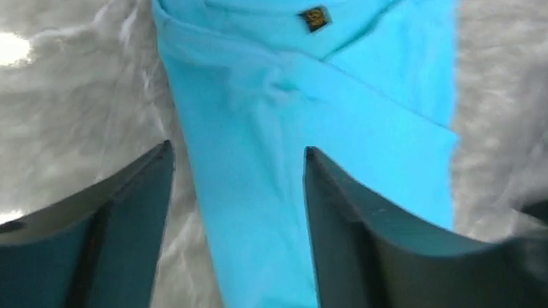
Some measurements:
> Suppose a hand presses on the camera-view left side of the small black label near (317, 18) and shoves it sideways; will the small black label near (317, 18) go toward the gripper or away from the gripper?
Away from the gripper
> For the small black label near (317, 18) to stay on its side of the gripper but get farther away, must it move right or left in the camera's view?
Right
